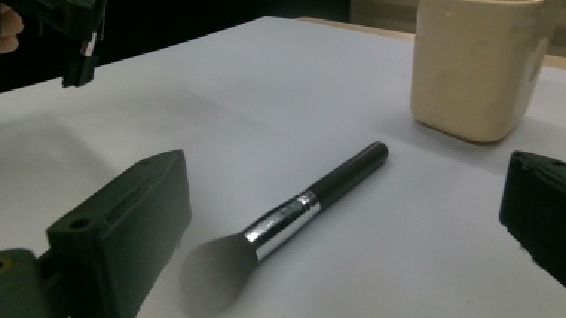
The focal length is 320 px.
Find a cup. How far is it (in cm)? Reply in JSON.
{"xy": [486, 17], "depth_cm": 20.4}
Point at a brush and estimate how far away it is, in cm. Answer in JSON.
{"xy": [219, 265], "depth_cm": 16.4}
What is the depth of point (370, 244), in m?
0.187
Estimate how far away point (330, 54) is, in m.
0.454
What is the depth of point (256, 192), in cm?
23.2
